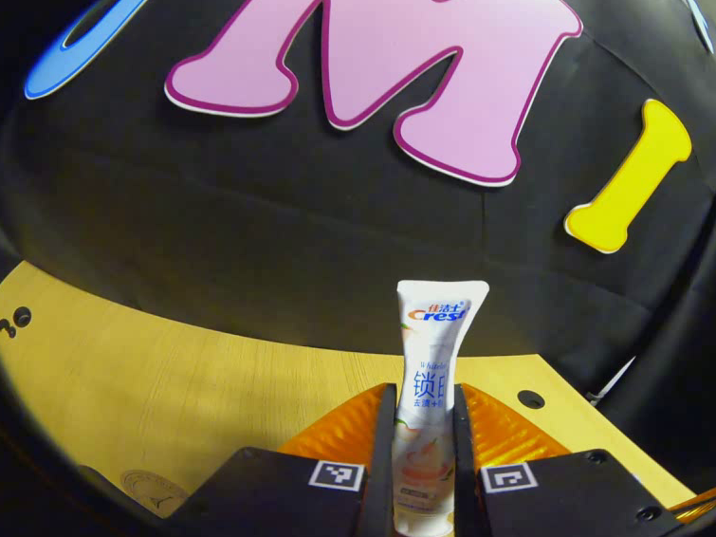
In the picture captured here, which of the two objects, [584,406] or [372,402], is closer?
[372,402]

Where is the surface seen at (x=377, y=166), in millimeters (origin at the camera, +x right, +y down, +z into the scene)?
(16, -112, 279)

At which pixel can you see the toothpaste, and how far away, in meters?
(430, 379), 0.124 meters

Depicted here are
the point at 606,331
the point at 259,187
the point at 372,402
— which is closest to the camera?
the point at 372,402

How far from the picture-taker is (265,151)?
260mm

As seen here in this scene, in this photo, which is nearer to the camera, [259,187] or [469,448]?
[469,448]

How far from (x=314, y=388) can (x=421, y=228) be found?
0.27 meters

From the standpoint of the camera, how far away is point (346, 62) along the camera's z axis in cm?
21.4

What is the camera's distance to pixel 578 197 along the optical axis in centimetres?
31.3

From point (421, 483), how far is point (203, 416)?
286 mm

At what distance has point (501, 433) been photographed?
83 millimetres

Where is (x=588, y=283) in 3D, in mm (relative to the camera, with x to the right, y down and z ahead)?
(381, 33, 402)

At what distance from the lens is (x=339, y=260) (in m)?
0.34

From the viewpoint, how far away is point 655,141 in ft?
0.81

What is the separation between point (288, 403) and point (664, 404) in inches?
31.44

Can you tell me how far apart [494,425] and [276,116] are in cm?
29.6

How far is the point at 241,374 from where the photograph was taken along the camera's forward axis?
35.3cm

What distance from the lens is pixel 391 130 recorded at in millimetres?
258
